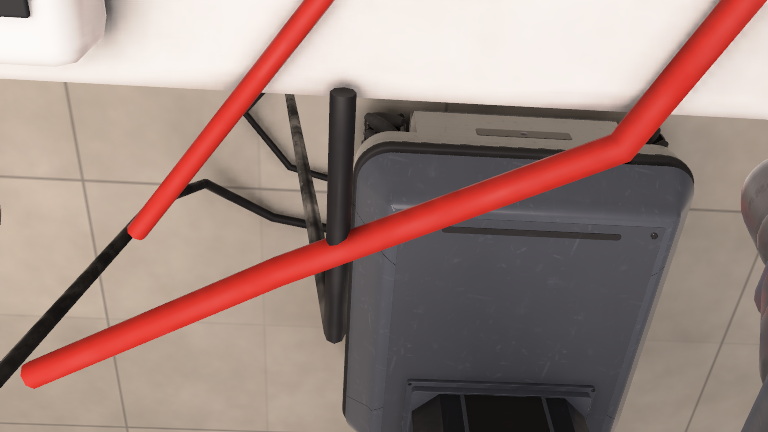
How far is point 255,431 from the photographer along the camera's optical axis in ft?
5.084

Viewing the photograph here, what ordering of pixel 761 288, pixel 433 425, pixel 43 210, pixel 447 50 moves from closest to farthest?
pixel 761 288 < pixel 447 50 < pixel 433 425 < pixel 43 210

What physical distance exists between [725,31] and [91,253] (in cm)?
121.0

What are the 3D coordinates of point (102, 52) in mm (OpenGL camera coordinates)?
(-122, 71, -315)

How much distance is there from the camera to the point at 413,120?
108.6cm

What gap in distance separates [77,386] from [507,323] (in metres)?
0.922

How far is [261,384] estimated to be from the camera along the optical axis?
1.477m

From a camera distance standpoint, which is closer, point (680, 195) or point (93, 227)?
point (680, 195)

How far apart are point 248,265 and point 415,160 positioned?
0.473 meters

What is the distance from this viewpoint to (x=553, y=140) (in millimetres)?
1043

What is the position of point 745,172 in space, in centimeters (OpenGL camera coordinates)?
(61.4, 7.4, -123.2)

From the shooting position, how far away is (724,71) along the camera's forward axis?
1.062ft

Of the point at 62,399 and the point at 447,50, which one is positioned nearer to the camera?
the point at 447,50

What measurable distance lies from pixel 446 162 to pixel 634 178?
10.21 inches

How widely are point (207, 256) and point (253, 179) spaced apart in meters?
0.186

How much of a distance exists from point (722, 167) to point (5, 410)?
4.823 ft

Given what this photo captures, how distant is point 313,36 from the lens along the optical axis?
1.026 feet

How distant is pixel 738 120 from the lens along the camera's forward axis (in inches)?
46.47

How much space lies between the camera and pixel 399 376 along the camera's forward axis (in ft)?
3.659

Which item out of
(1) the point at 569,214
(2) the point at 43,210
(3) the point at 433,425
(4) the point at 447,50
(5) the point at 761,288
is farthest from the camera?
(2) the point at 43,210

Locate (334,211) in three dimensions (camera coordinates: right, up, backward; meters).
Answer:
(-0.024, 0.002, -0.349)

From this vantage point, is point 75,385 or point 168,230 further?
point 75,385

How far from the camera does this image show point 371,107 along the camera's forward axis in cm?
116.0
